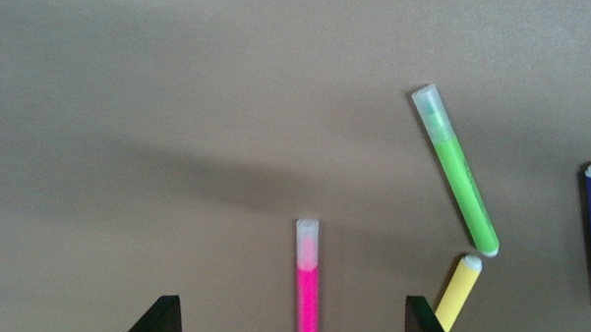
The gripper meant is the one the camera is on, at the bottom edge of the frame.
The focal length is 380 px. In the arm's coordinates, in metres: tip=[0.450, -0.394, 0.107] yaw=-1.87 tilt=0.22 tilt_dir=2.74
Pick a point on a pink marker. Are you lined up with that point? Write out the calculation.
Pink marker: pixel (307, 226)
Spot straight below the gripper: (306, 213)
Gap right in the picture ≈ -0.001 m
Gap up in the picture ≈ -0.009 m
Picture right, in the arm's axes = (cos(yaw), sin(yaw)) = (cos(-1.87), sin(-1.87)) = (-0.295, -0.956)
Picture up, in the arm's axes = (-sin(yaw), cos(yaw)) = (0.956, -0.295)
Move = gap right × picture right + gap up × picture up = -0.001 × (-0.295, -0.956) + (-0.009) × (0.956, -0.295) = (-0.008, 0.004) m
Target = tip + move = (0.450, -0.394) + (-0.008, 0.004) = (0.442, -0.390) m
Length of the move = √((-0.008)² + 0.004²) = 0.009 m
Lined up (within 0.02 m)? 0.009 < 0.02, so yes
